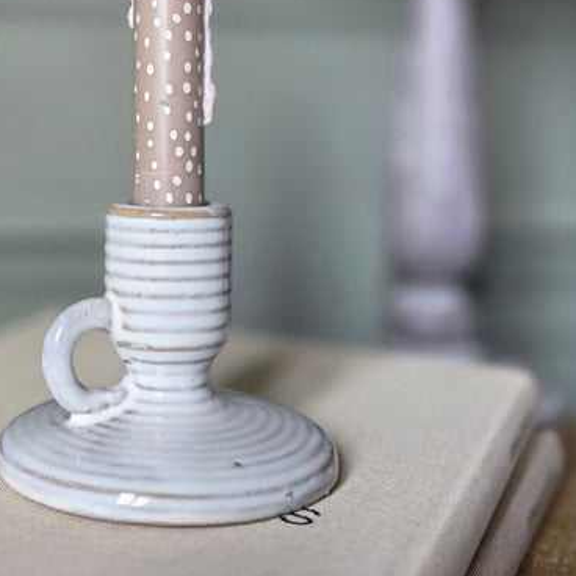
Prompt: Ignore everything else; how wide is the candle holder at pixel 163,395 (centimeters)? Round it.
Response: 9

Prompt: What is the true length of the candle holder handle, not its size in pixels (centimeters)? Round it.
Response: 3

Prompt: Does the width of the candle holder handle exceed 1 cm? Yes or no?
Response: yes

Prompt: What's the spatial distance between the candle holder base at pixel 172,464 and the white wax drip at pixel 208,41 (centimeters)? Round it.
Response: 13

